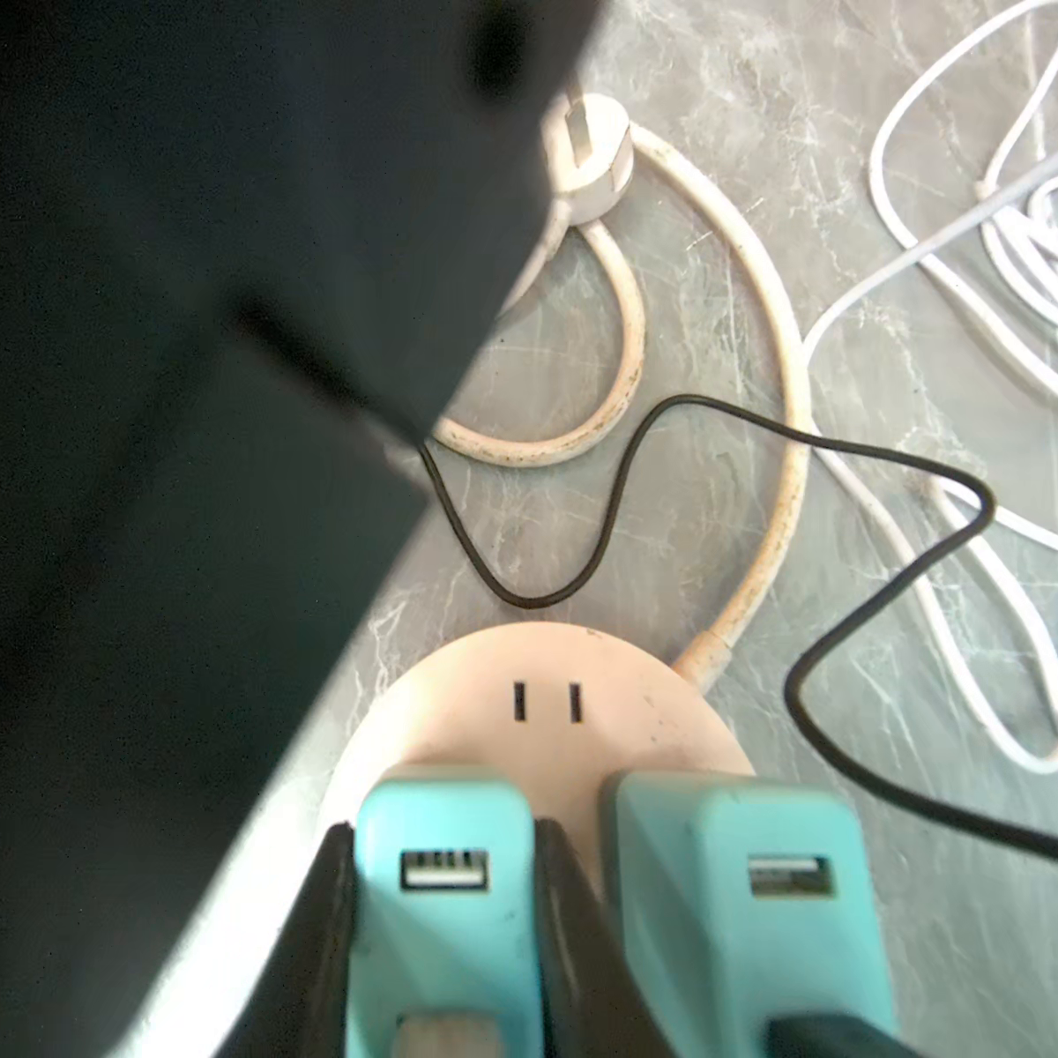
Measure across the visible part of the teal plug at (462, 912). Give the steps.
True size ≈ 2.2 cm
Edge pixels: (356, 912), (533, 912)
Apparent size = 533 - 356 = 177 px
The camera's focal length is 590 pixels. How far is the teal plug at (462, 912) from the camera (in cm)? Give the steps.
Distance from the camera = focal length · true size / apparent size = 590 · 2.2 / 177 = 7.3 cm
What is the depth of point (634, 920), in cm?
10.5
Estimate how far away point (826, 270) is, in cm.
21.4
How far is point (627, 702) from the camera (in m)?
0.133
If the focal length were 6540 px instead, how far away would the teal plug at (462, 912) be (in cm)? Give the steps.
Distance from the camera = focal length · true size / apparent size = 6540 · 2.2 / 177 = 81.3 cm
